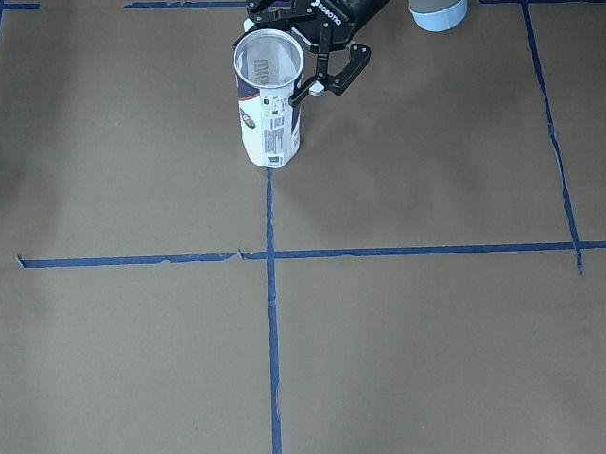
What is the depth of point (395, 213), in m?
0.865
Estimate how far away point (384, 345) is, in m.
0.794
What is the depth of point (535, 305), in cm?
82.0
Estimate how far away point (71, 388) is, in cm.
75.7
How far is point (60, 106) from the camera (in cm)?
91.0
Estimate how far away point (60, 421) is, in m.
0.747
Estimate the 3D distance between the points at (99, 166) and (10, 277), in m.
0.177
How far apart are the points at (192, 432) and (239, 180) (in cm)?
31.9
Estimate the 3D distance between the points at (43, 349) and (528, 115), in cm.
71.3
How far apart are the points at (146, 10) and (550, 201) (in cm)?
64.6
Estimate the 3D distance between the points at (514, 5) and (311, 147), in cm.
40.7
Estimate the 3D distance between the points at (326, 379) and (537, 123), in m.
0.466
